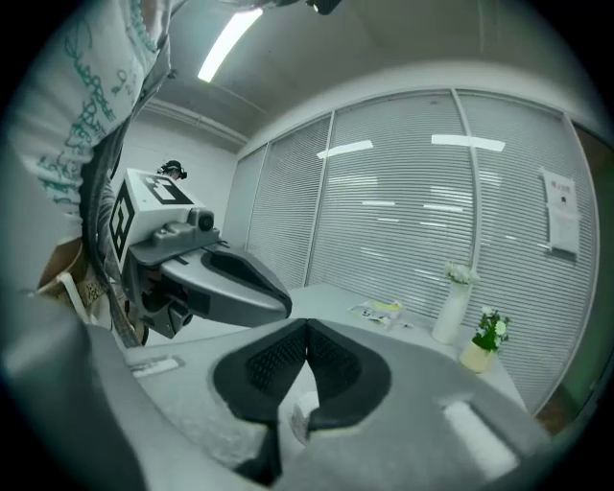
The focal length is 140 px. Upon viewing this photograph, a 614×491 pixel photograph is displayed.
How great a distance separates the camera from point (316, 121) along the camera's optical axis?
1.307m

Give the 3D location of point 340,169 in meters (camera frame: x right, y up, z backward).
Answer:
(0.257, 0.635, -1.102)

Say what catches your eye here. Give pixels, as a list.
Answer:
- container (302, 415)

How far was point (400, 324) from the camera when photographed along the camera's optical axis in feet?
1.763

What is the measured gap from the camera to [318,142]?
1255mm

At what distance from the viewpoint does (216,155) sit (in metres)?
2.224

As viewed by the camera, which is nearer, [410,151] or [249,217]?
[410,151]

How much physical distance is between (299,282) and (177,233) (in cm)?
119.6

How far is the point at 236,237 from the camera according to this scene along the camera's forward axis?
6.784 ft

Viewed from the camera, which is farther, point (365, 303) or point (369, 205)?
point (369, 205)

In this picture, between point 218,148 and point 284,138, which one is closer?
point 284,138

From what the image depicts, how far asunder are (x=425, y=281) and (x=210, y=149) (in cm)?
355.6

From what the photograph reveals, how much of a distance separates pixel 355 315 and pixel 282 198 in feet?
4.246

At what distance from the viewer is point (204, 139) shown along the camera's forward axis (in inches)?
79.10

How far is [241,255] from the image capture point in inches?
6.01

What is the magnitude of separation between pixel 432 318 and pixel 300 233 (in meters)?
1.142

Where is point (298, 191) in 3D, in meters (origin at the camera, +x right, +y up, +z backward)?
(-0.099, 0.529, -1.350)

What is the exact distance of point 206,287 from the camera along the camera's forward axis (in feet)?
0.273
